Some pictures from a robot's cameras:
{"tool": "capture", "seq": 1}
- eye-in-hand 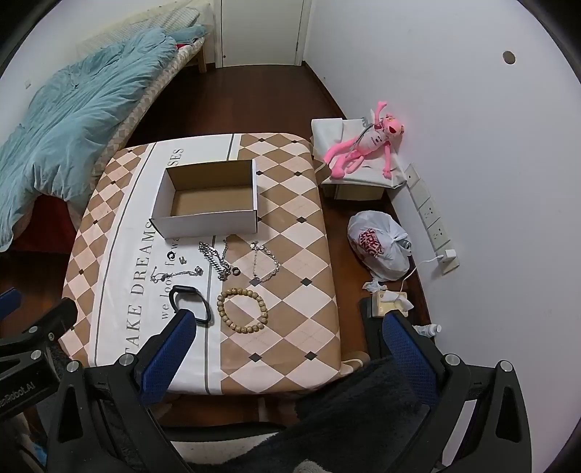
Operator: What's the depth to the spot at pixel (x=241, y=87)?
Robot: 1537 millimetres
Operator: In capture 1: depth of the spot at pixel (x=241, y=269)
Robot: 370 millimetres
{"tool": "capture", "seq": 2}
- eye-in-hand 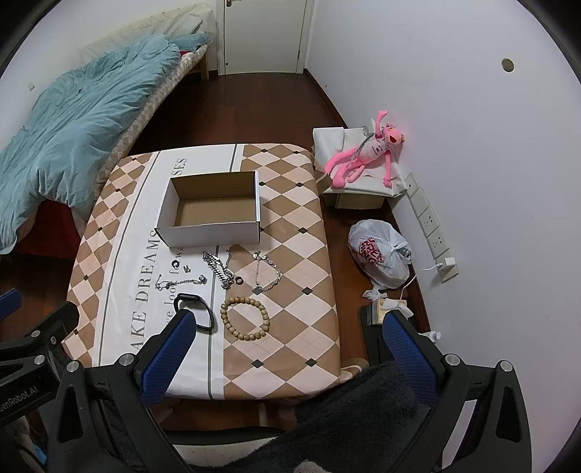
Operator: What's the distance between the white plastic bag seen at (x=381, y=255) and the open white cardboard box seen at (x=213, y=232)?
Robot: 590 millimetres
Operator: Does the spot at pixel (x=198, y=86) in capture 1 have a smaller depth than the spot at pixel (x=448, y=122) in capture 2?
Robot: no
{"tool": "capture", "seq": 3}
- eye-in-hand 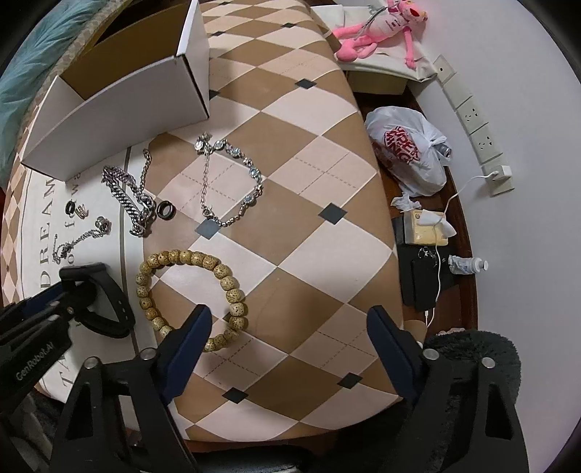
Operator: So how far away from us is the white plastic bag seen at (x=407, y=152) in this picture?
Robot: 458 millimetres
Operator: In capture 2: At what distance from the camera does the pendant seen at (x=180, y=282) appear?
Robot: 362 millimetres
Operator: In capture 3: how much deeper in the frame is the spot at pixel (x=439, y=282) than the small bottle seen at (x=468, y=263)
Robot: 82 millimetres
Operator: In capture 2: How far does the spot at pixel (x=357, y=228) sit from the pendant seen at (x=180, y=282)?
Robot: 733 millimetres
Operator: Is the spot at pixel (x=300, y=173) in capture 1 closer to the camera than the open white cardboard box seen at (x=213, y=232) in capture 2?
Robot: no
